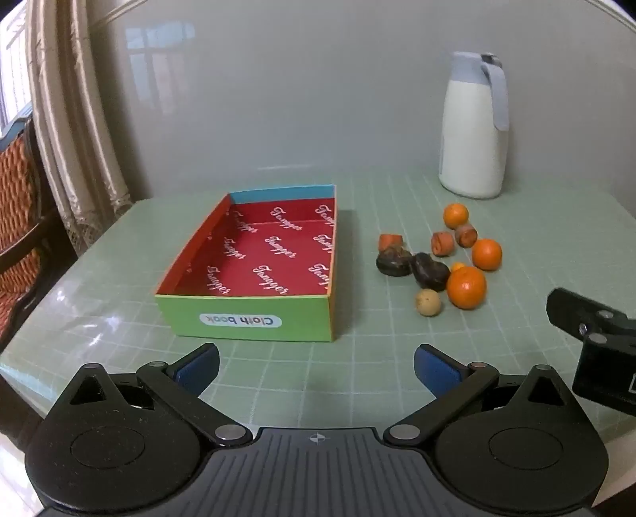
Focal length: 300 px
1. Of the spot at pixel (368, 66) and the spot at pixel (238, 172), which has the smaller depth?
The spot at pixel (368, 66).
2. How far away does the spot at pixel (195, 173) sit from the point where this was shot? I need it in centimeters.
Around 64.7 centimetres.
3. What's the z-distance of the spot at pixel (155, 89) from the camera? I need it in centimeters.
Around 51.7 centimetres.
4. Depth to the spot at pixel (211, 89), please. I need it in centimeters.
Around 51.8 centimetres.
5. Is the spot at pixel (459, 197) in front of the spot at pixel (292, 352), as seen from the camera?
No.
